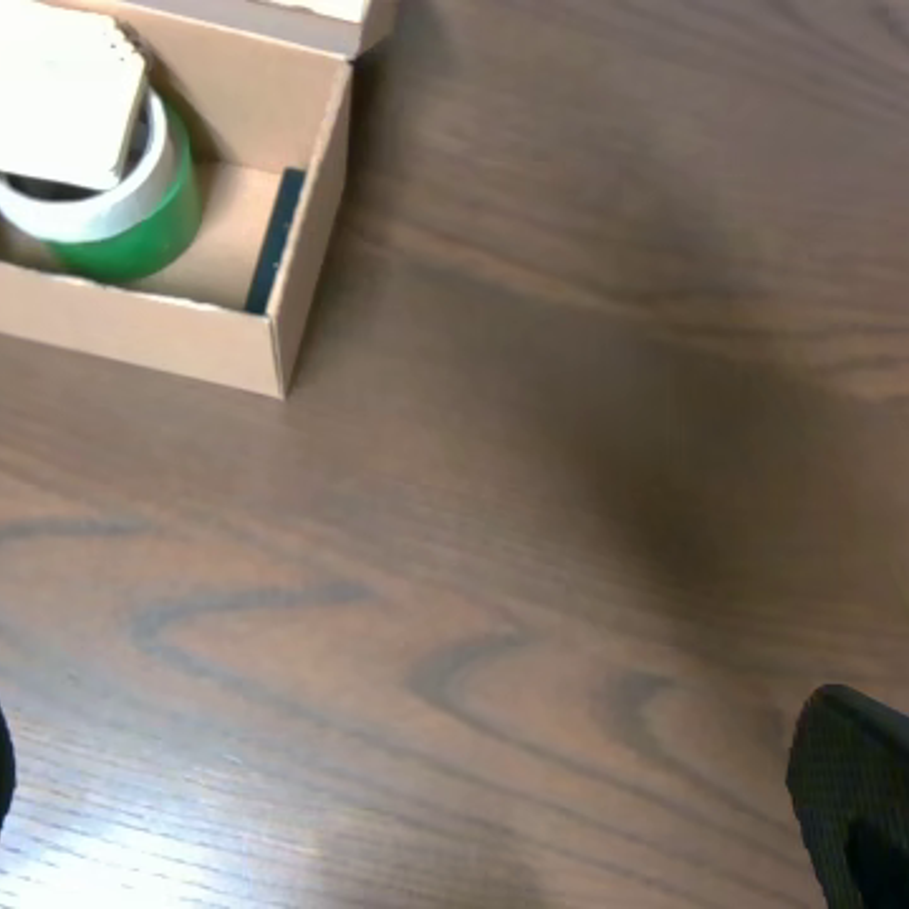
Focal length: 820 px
Lateral shift needed to align the end effector with the box @ x=205, y=319?
A: right 81 millimeters
B: left 81 millimeters
Answer:
B: left 81 millimeters
After going 200 millimeters forward, am I still short of the box @ x=205, y=319?
A: No
B: Yes
Answer:
B: Yes
